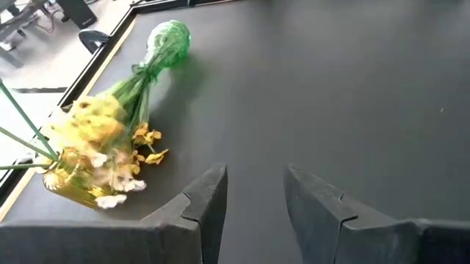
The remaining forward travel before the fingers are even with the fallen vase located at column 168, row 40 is 14.2 inches.
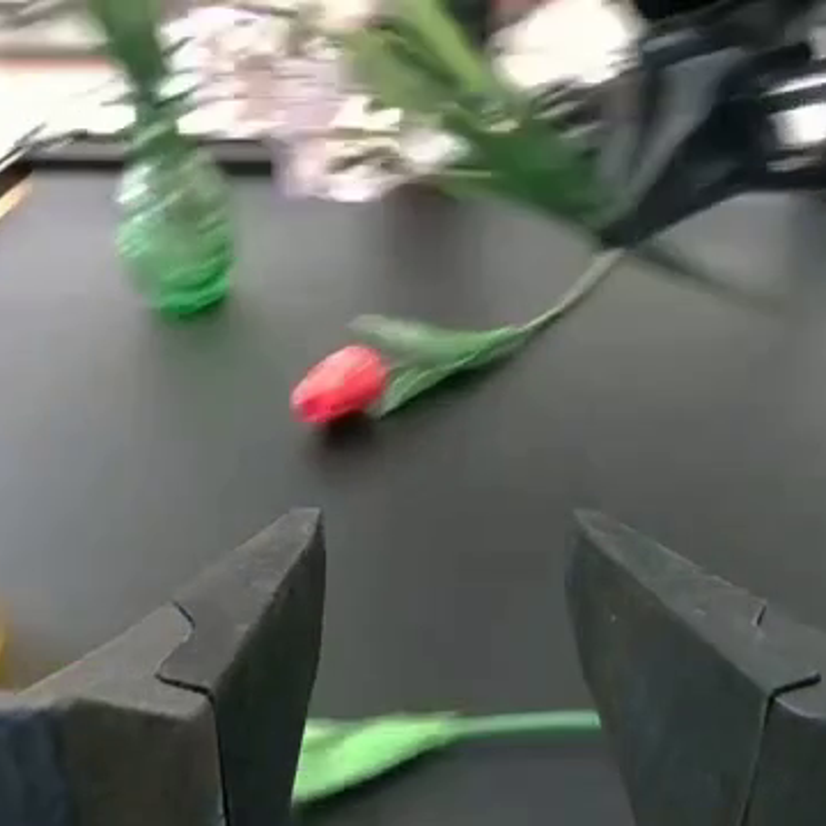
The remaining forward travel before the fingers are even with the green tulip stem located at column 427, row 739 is 4.0 inches.
